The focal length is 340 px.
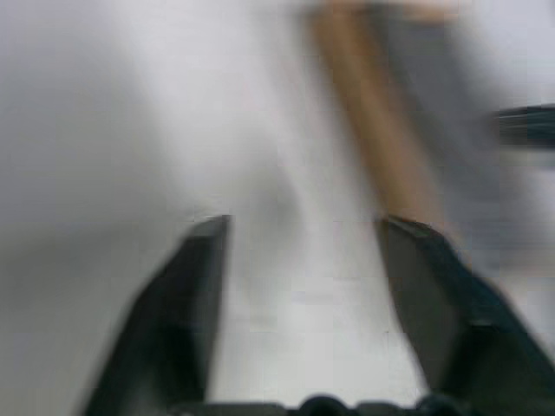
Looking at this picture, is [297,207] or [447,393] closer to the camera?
[447,393]

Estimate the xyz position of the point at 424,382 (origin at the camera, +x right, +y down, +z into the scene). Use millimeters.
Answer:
(33, 39, 75)

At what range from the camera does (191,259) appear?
0.237 ft

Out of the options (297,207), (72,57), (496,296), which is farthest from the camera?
(297,207)

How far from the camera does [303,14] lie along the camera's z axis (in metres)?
0.164

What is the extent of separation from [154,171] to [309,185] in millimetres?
62

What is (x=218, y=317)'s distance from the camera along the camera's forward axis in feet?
0.269

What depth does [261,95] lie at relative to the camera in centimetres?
14.0

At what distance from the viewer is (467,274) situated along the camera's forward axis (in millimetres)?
69

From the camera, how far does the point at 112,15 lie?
4.45 inches

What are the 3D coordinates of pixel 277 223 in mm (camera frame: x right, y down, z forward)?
(0, 5, 128)

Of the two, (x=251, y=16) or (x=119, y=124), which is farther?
(x=251, y=16)

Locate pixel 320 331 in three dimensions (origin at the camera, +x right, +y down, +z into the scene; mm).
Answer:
(16, 45, 126)

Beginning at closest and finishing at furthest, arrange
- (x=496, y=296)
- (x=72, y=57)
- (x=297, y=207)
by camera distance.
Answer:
(x=496, y=296) < (x=72, y=57) < (x=297, y=207)

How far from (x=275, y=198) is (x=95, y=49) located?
77 mm

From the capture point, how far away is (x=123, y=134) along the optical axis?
4.18 inches

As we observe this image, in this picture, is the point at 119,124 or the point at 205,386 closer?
the point at 205,386

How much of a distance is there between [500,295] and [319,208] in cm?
8.2

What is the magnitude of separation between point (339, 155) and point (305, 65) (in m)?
0.045

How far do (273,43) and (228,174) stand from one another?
69 millimetres

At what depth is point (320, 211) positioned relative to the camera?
142mm

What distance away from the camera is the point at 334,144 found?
157mm
